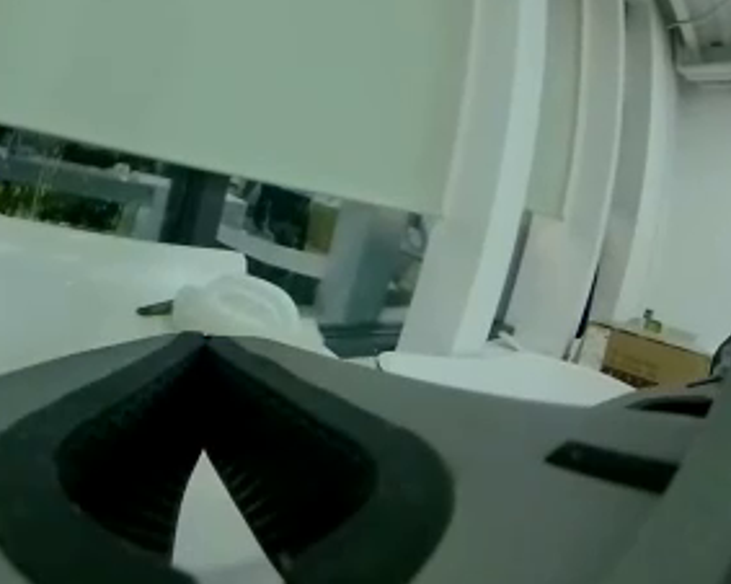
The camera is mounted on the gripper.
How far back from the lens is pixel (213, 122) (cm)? 72.1 cm
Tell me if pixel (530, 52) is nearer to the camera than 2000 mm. yes
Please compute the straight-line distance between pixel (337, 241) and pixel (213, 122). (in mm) 988 mm
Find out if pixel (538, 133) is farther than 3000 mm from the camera no
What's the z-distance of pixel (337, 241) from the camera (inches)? 66.1 in
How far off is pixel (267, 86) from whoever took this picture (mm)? 772 mm
